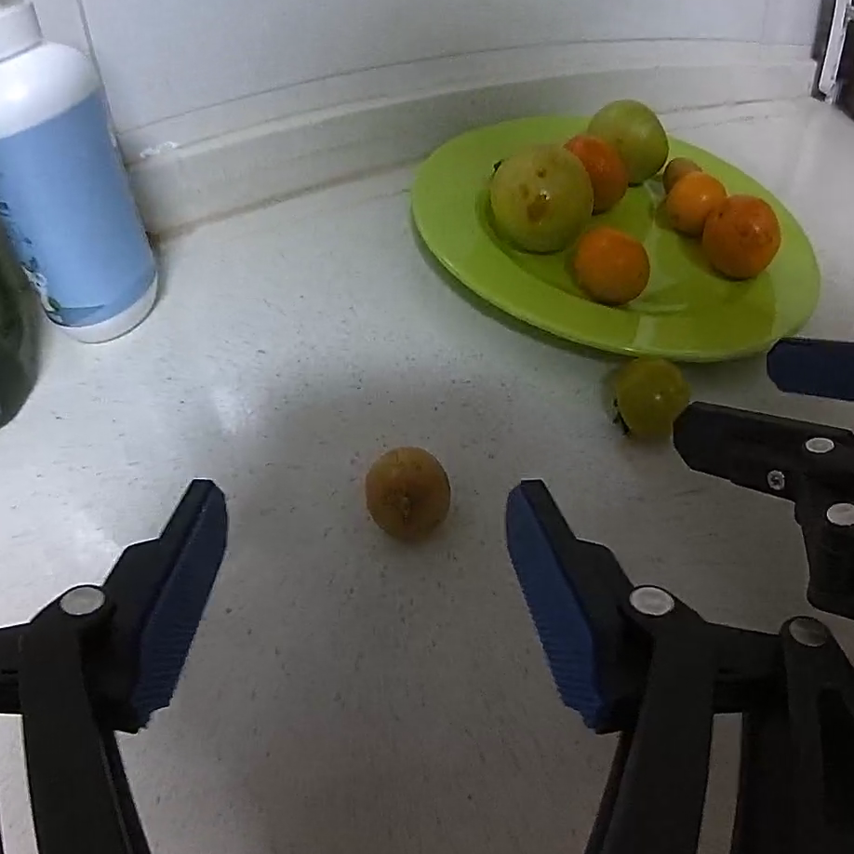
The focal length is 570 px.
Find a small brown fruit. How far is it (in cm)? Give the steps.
Location: (406, 492)
Opposite edges: (407, 447), (407, 542)
Size in pixels = 542 - 447 = 95 px
Physical size: about 2.9 cm
Depth = focal length * physical size / size in pixels = 570 * 2.9 / 95 = 17.4 cm
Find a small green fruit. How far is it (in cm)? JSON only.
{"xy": [651, 396], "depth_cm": 17.7}
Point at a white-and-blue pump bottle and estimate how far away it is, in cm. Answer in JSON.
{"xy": [52, 177], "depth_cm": 18.9}
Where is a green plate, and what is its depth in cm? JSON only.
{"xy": [727, 323], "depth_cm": 20.9}
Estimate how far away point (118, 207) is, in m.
0.221
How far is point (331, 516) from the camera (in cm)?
18.2
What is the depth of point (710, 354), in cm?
19.1
